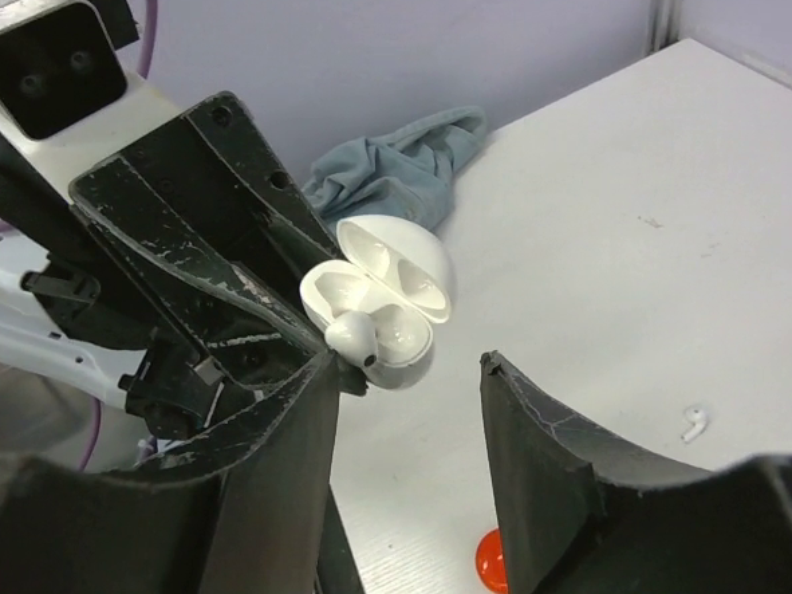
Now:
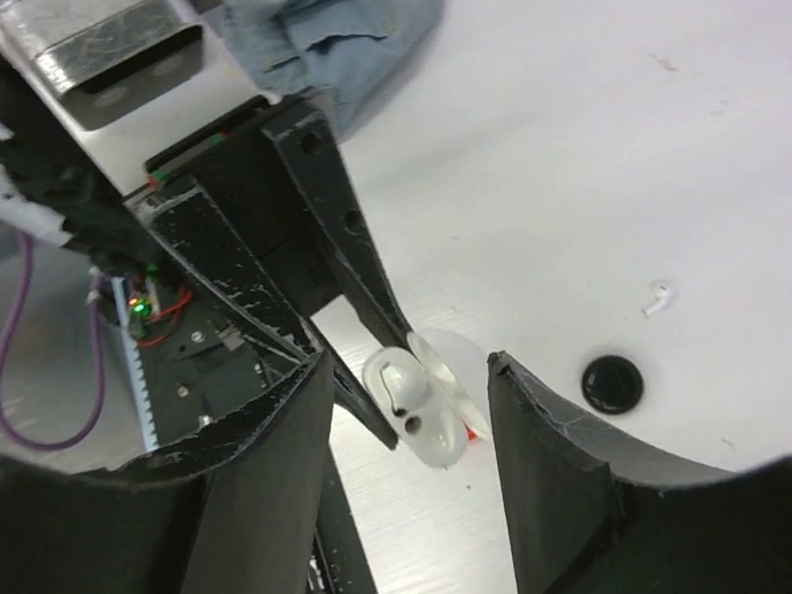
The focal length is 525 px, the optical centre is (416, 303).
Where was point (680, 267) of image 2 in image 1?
[708, 391]
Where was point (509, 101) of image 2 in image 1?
[520, 264]
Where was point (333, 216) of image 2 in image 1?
moved
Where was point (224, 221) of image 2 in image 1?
moved
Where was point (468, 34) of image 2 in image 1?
[477, 218]
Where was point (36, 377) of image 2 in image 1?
hidden
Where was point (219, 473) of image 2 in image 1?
on the gripper
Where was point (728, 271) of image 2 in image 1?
[757, 390]
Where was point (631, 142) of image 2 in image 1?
[635, 286]
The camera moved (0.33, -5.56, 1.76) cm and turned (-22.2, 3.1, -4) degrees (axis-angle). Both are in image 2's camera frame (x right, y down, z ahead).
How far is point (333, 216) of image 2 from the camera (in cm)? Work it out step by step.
Same point in image 1: it moved, so can't triangulate
Estimated depth ~ 19.1 cm
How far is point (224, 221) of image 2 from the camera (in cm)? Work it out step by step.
Same point in image 1: it moved, so can't triangulate
Estimated depth ~ 17.3 cm
